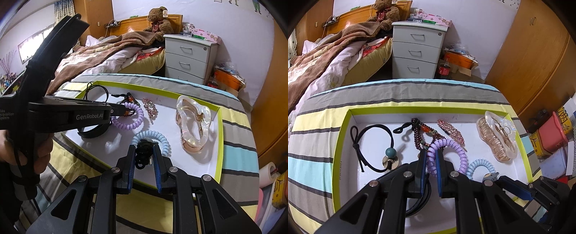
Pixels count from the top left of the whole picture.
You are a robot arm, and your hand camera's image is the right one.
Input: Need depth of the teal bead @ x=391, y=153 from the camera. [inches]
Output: 4.7 inches
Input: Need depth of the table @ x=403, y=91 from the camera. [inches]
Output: 7.9 inches
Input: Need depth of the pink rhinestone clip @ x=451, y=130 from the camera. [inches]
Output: 6.5 inches
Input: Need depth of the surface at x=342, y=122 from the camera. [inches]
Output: 5.5 inches
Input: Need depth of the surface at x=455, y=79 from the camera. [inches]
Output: 42.1 inches
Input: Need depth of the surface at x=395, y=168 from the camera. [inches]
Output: 4.4 inches
